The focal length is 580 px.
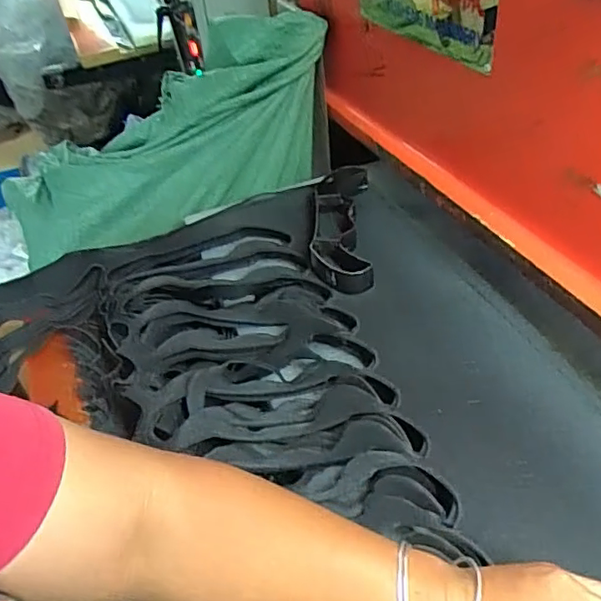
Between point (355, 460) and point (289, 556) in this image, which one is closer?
point (289, 556)

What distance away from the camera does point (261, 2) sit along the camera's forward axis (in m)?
1.169

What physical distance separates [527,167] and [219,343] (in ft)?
1.176

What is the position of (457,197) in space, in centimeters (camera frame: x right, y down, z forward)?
(18.0, -11.8, 66.9)

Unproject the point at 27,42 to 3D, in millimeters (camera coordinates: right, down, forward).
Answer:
(-1007, -948, 2144)

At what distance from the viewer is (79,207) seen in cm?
91.6

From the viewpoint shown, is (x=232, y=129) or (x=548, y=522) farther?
(x=232, y=129)

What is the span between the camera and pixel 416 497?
0.464 m

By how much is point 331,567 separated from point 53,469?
0.571 ft

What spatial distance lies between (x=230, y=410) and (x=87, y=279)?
0.285 meters

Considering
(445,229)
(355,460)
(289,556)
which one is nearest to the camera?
(289,556)

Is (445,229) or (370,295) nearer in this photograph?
(370,295)

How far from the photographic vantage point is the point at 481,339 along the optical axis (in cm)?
58.1

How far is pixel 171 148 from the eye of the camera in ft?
2.785

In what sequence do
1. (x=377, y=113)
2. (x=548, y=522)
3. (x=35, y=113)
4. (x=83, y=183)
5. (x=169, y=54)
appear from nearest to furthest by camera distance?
(x=548, y=522), (x=377, y=113), (x=83, y=183), (x=169, y=54), (x=35, y=113)

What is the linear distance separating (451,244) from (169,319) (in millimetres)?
337

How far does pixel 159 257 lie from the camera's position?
0.735m

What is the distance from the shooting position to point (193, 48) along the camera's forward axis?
3.849ft

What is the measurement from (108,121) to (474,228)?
7.255 ft

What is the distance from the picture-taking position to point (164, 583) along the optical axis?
0.344 metres

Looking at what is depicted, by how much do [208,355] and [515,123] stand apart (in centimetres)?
38.2

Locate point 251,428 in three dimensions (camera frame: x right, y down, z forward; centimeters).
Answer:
(-4.4, 11.6, 53.0)

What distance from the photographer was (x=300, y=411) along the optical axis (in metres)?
0.556
